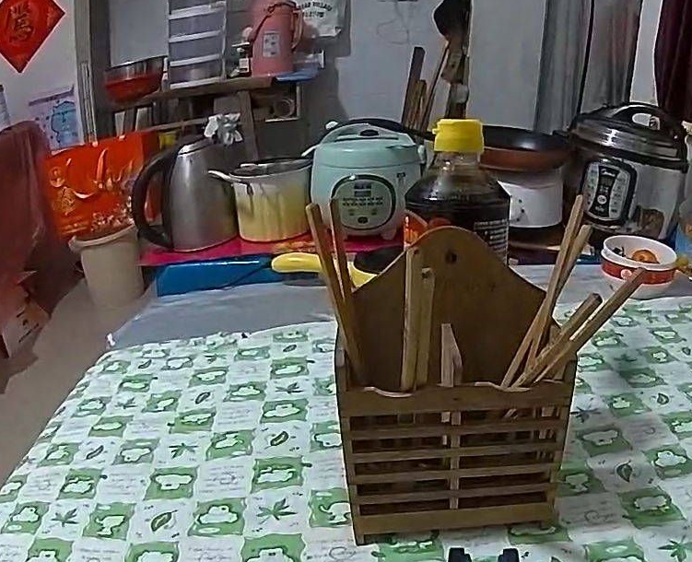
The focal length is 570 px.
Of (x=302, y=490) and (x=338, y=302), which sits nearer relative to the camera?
(x=338, y=302)

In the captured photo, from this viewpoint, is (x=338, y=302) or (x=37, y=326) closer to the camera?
(x=338, y=302)

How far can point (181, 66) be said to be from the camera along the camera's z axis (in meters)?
2.099

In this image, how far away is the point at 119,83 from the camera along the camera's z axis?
1999mm

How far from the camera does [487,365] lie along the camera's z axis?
0.381m

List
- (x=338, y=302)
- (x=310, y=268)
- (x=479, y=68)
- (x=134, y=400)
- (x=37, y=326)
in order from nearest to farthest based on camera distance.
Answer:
(x=338, y=302), (x=134, y=400), (x=310, y=268), (x=37, y=326), (x=479, y=68)

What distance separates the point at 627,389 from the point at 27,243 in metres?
2.043

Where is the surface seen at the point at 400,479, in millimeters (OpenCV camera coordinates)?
(33, 125, 343)

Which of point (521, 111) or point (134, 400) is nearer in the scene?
point (134, 400)

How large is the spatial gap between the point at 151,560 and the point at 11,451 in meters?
1.298

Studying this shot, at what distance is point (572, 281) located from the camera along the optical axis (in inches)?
33.23

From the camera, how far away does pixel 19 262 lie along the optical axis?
1858 mm

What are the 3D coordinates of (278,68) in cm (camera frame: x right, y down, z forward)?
(-29.5, -83.7, 211.8)

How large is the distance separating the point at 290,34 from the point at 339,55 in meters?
0.386

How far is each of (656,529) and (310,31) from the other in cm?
234.0

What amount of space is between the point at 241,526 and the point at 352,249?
2.431 feet

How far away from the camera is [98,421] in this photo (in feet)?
1.800

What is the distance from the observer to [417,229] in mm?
386

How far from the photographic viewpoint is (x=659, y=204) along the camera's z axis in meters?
0.988

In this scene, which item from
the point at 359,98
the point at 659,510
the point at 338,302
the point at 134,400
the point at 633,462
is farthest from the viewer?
the point at 359,98

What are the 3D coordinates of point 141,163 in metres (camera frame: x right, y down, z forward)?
(-0.760, -0.458, 1.976)

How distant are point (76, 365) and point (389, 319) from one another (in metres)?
1.665

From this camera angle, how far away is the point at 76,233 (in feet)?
6.600
